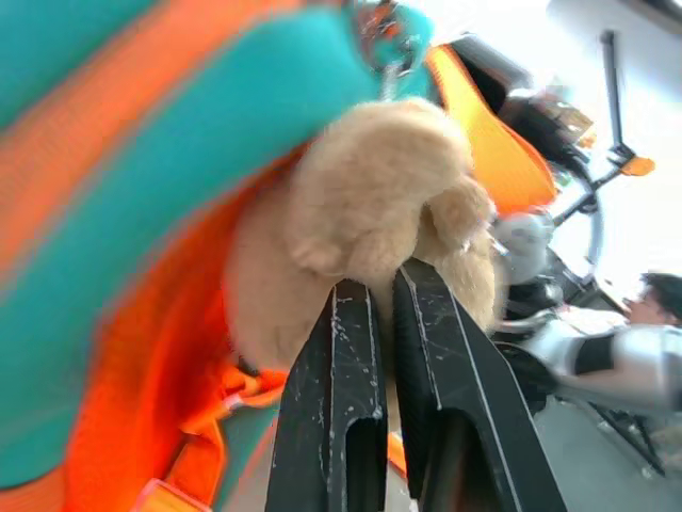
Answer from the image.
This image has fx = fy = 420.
Question: For this image, is the surface at 629,388 less than 630 mm away from the camera?
(A) Yes
(B) No
Answer: A

Question: Guess how far the surface at 587,388 is from the lens.
(A) 581 mm
(B) 317 mm
Answer: B

Question: How far is the surface at 416,250 from me, looking through this camera?
(A) 44 mm
(B) 450 mm
(C) 207 mm
(D) 96 mm
Answer: D

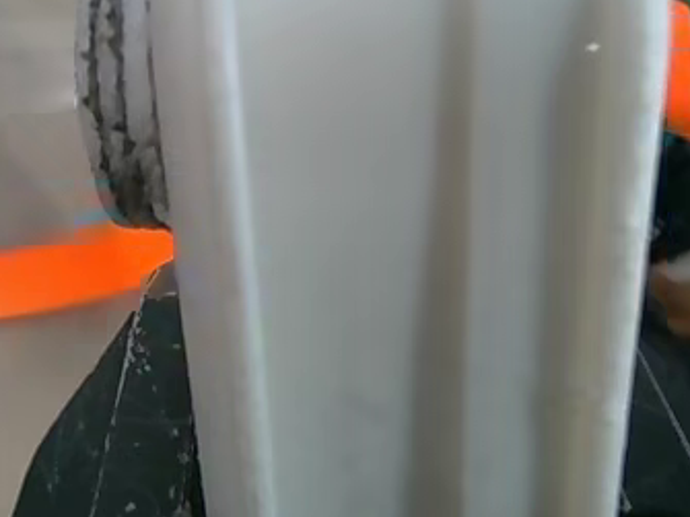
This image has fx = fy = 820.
Question: For this image, is the surface at 528,36 less than 20 mm away from the camera?
(A) Yes
(B) No
Answer: B

Question: Guess how far the surface at 524,104 is from the lens.
(A) 58 mm
(B) 29 mm
Answer: A

Question: How far is the surface at 97,31 from me, looking through this camera?
(A) 62 mm
(B) 38 mm
(C) 101 mm
Answer: A

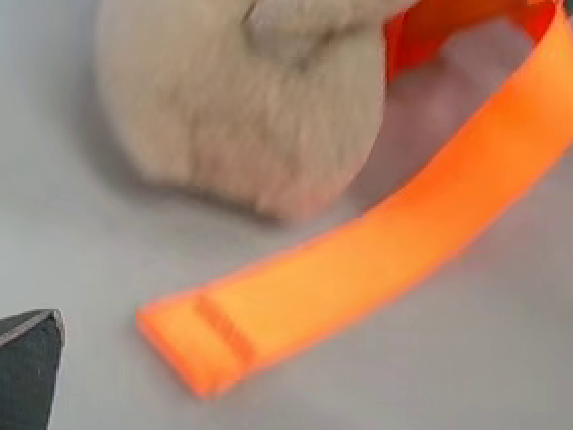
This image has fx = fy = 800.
Question: For this image, is the surface at 134,303 less than 400 mm away from the camera?
(A) Yes
(B) No
Answer: A

Question: Guess how far the surface at 176,404 is from the lens.
(A) 270 mm
(B) 159 mm
(C) 93 mm
Answer: B

Question: How far is the surface at 317,412 from me, looking through this camera?
(A) 105 mm
(B) 165 mm
(C) 67 mm
Answer: B

